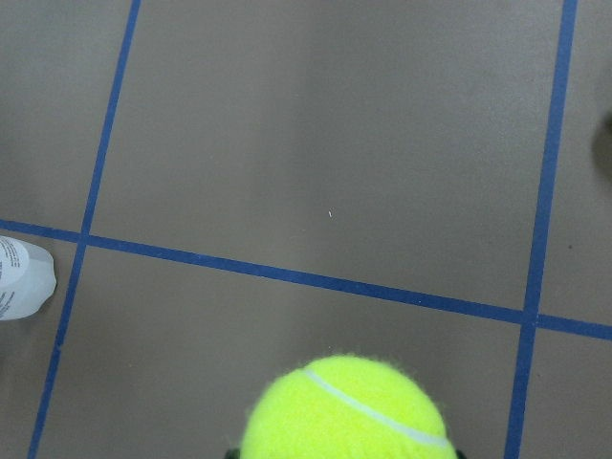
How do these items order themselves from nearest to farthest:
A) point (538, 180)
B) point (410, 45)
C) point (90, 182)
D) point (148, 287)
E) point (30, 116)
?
1. point (538, 180)
2. point (410, 45)
3. point (148, 287)
4. point (90, 182)
5. point (30, 116)

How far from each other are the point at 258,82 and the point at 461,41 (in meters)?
0.178

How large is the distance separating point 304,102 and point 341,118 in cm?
3.7

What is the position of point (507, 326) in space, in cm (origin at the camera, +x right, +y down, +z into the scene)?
(15.0, 7.3, 32.8)

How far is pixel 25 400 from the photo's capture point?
41.3 cm

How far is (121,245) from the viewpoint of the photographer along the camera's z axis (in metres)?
0.413

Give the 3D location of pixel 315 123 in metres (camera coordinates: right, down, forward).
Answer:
(0.008, -0.091, 0.386)

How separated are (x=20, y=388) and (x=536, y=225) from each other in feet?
1.570

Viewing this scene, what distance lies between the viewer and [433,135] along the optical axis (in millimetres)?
361

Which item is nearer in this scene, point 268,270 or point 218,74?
point 268,270

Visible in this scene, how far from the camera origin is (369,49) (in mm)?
384

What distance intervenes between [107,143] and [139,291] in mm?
150

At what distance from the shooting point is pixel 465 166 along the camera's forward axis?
351 mm

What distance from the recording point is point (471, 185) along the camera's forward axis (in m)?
0.348

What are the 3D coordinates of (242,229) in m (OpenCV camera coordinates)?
(-0.056, 0.002, 0.387)

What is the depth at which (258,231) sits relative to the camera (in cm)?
38.4

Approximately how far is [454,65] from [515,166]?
9.8cm

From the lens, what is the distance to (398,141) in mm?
367

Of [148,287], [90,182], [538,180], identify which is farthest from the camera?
[90,182]

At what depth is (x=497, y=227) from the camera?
1.114 ft

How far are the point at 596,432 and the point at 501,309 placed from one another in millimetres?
102

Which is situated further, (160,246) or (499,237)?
(160,246)
